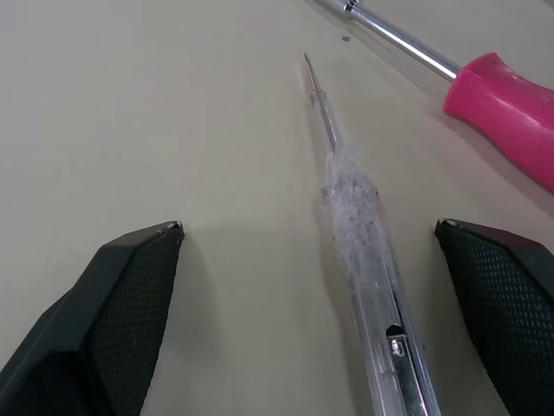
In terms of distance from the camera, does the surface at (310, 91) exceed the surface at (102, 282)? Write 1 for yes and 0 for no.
1

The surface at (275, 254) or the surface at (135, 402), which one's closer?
the surface at (135, 402)

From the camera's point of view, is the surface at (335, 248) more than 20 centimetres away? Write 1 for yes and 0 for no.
0

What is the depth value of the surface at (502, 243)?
7.3 centimetres

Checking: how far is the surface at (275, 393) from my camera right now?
8.2 centimetres

